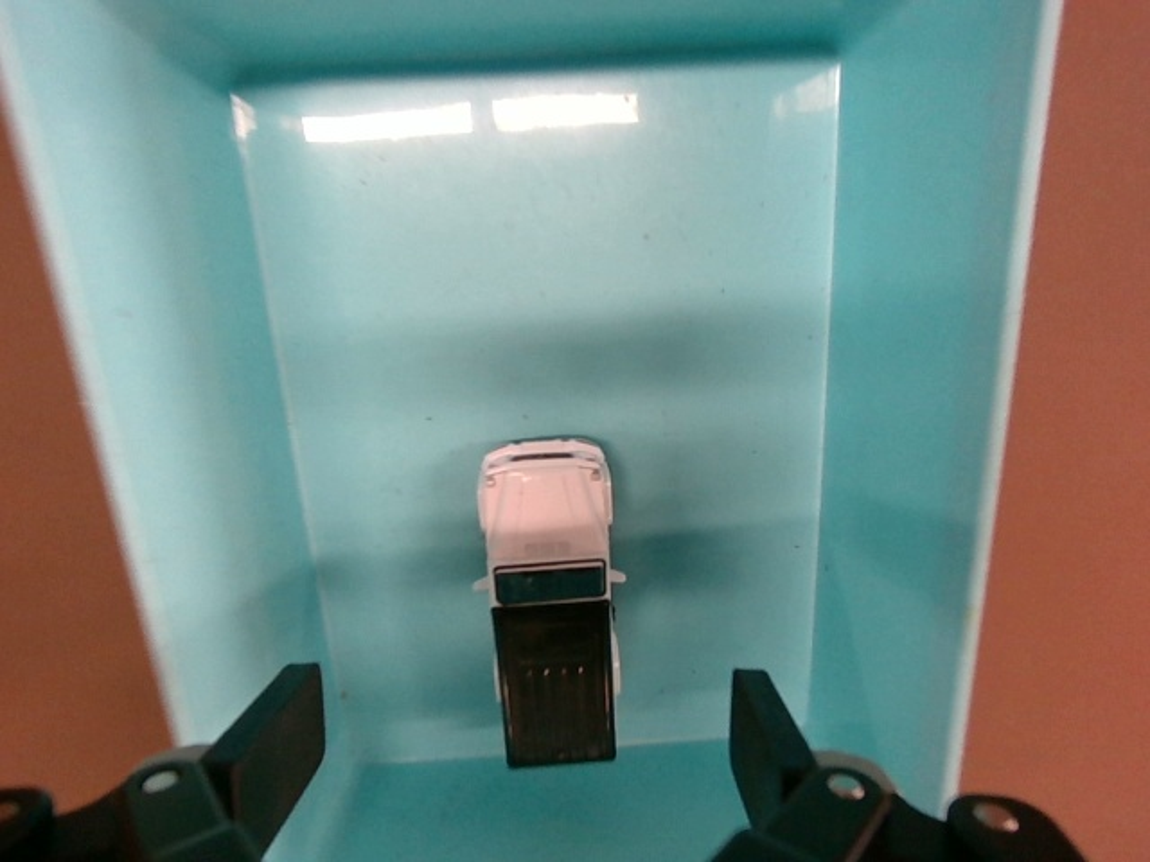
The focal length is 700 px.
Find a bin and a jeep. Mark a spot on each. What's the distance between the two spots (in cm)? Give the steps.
Bin: pixel (908, 360), depth ~ 22.4 cm
Jeep: pixel (543, 521), depth ~ 25.6 cm
Gap in the image plane ~ 13.2 cm
Depth gap = 25.6 - 22.4 = 3.2 cm
Distance = sqrt(gap in the image plane**2 + depth gap**2) = sqrt(13.2**2 + 3.2**2) = 13.6 cm
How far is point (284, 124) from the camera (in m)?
0.246
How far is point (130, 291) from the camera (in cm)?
18.5
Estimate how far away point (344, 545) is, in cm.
29.3
